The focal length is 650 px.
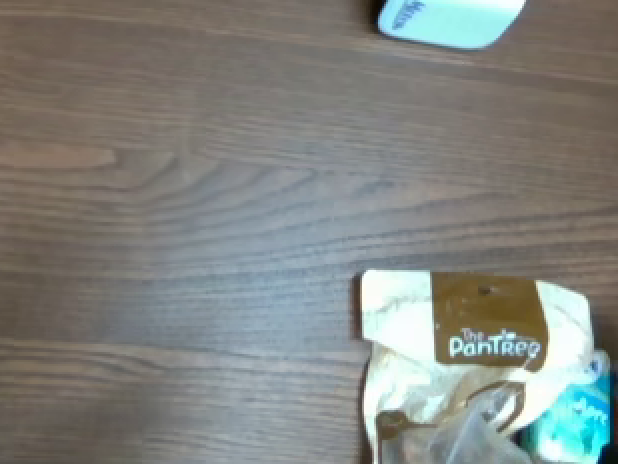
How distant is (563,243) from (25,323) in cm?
37.1

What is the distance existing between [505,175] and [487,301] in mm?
110

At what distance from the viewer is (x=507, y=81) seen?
1.612 ft

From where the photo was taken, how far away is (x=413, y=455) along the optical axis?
393 mm

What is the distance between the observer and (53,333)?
0.388m

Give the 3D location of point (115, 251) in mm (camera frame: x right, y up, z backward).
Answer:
(-123, -12, -405)

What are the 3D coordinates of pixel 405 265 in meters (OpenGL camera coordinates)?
(0.065, -0.023, -0.449)

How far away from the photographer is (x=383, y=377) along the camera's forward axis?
1.378 feet

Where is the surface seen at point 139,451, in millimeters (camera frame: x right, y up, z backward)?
(-104, -134, -388)

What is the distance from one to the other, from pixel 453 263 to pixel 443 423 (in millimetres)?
110

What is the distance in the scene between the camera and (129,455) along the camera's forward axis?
38.6 centimetres

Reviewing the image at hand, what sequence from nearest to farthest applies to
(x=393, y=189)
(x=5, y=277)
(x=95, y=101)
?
(x=5, y=277) → (x=95, y=101) → (x=393, y=189)

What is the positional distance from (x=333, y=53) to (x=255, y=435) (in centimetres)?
26.5

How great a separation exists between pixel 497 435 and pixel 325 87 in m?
0.257

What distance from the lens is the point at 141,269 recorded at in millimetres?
406

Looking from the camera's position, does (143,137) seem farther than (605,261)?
No

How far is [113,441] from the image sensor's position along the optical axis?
0.386m

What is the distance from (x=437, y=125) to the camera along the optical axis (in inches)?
18.57

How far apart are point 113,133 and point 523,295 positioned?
0.930ft

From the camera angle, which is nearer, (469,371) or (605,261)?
(469,371)

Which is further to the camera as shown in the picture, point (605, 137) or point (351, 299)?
point (605, 137)

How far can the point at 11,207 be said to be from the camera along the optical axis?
0.394m

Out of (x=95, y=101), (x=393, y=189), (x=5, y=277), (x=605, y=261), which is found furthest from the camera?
(x=605, y=261)
